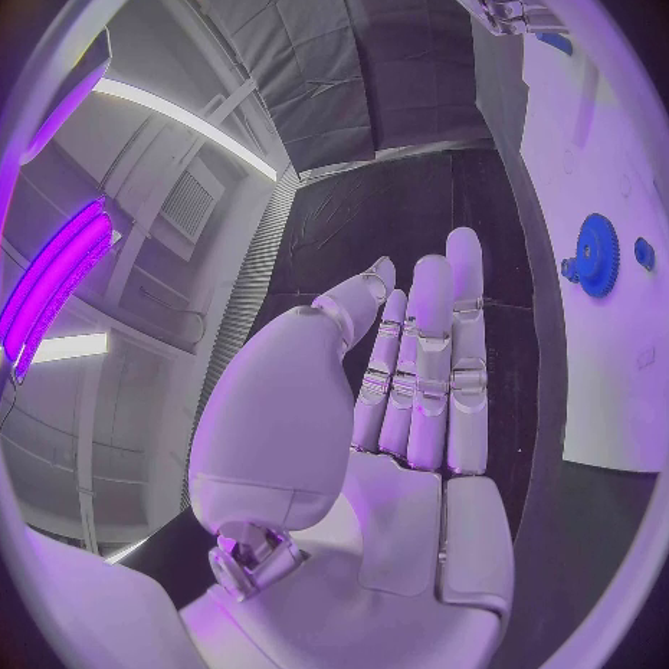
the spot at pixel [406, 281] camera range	2.5 ft
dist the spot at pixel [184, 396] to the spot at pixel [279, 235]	4.1 ft
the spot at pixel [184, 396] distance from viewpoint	4.2 ft
